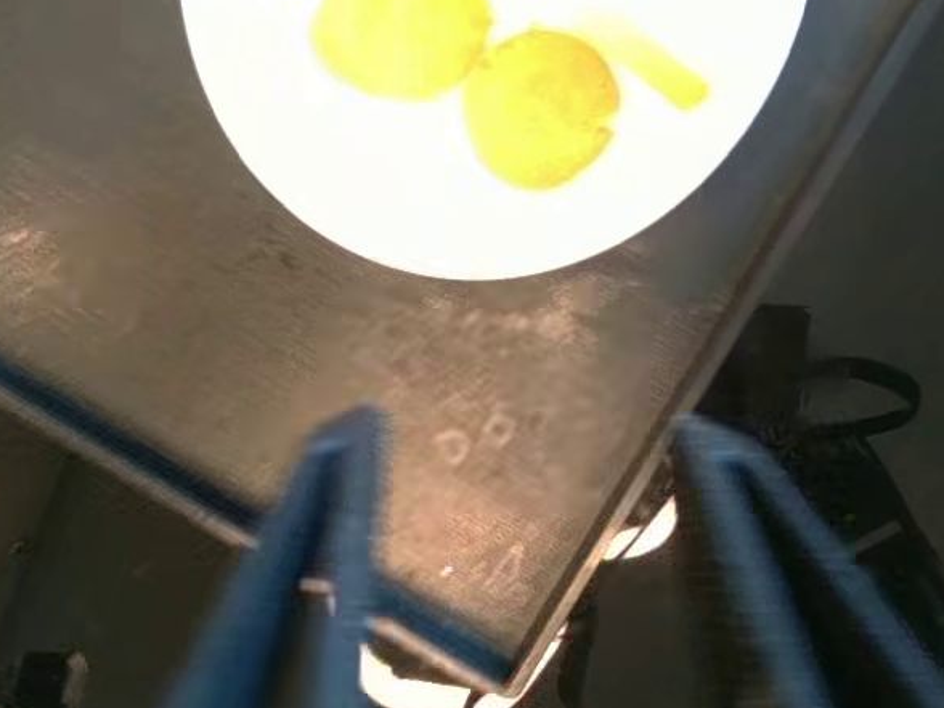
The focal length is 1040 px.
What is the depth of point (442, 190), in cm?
23.2
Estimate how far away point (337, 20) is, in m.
0.233
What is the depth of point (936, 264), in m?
0.231
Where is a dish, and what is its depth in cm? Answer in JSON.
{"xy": [445, 201], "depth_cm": 22.8}
